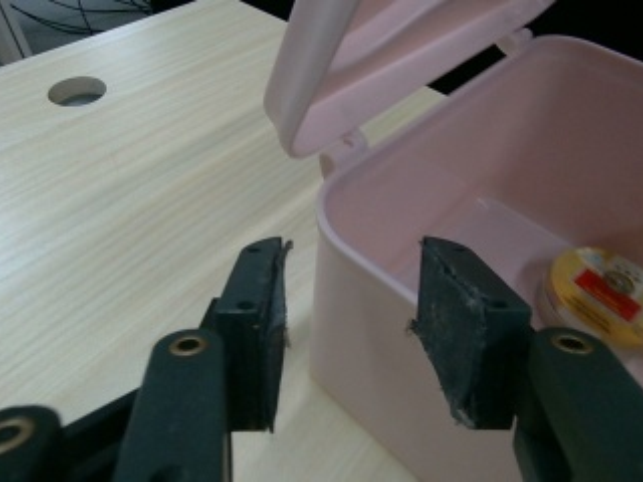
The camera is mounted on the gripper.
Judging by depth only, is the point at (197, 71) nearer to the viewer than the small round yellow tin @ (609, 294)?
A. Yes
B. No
B
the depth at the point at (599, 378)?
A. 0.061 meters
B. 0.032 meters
A
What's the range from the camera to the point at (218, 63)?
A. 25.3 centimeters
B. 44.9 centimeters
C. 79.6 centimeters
B
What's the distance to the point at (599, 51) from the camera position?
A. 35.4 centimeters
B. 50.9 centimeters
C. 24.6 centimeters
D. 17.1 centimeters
C
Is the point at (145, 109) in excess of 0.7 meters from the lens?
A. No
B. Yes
A
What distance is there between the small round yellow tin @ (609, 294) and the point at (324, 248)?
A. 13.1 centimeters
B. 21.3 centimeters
B
